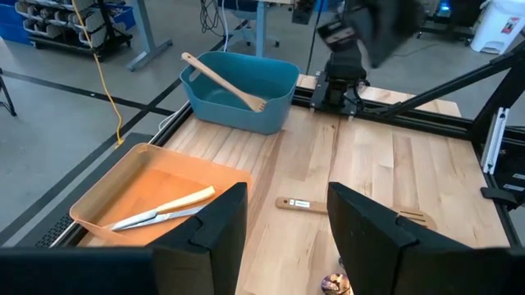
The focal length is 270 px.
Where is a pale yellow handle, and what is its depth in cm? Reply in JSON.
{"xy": [199, 196], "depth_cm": 50.9}
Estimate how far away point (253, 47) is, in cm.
298.4
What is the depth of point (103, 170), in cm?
78.6
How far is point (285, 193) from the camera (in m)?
0.54
